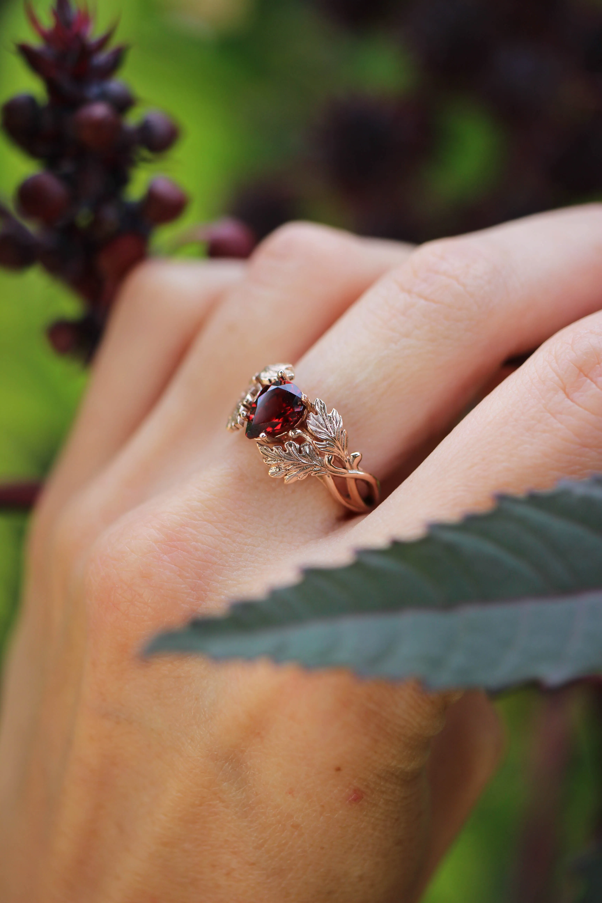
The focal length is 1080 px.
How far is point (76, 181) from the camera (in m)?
0.13
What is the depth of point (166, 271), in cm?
14.6
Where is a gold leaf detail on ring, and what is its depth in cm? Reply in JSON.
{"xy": [292, 460], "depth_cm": 11.7}
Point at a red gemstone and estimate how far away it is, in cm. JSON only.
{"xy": [275, 411], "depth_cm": 11.7}
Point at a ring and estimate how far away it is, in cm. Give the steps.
Location: (302, 438)
Opposite edges: (248, 387), (373, 506)
Size in pixels = √((373 - 248)² + (506 - 387)²) = 173 px
True size ≈ 1.9 cm
Distance = focal length · true size / size in pixels = 1080 · 1.9 / 173 = 11.9 cm
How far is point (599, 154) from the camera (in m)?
0.17
